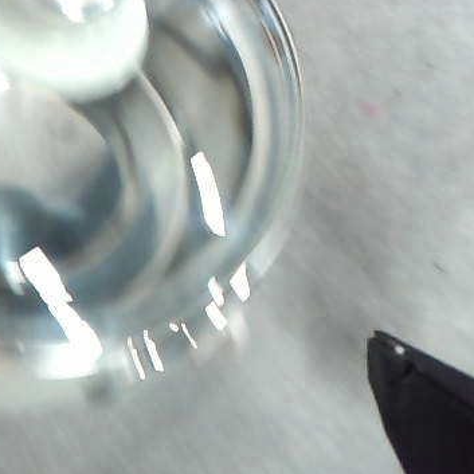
Euclidean distance to the lid at (x=235, y=110) from fingertips	20.4 cm
